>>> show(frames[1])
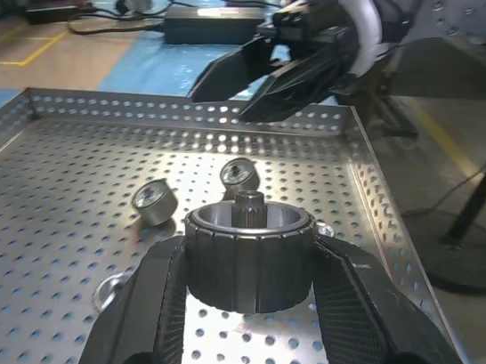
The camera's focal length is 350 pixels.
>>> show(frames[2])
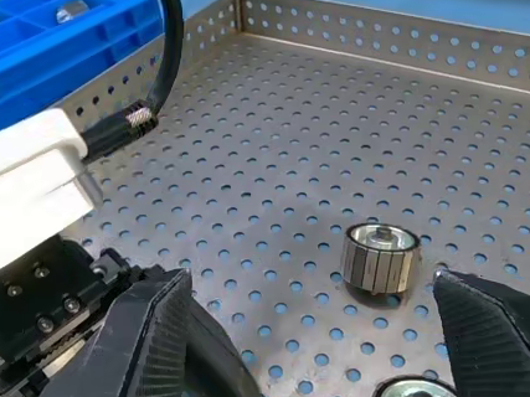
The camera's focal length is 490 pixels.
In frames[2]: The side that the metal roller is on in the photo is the right.
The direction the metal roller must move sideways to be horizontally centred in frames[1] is right.
